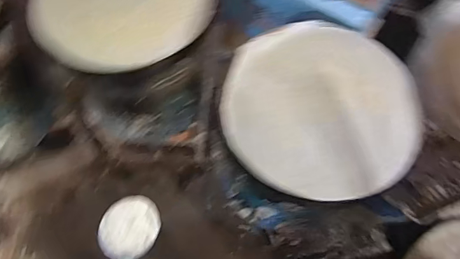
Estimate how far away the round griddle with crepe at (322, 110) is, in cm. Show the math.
Opposite edges: (218, 113), (423, 113)
Real size ≈ 39.2 cm
Size in pixels = 423 - 218 = 205 px
Focal length ≈ 380 px
Distance from the camera = focal length × real size / size in pixels = 380 × 39.2 / 205 = 72.7 cm
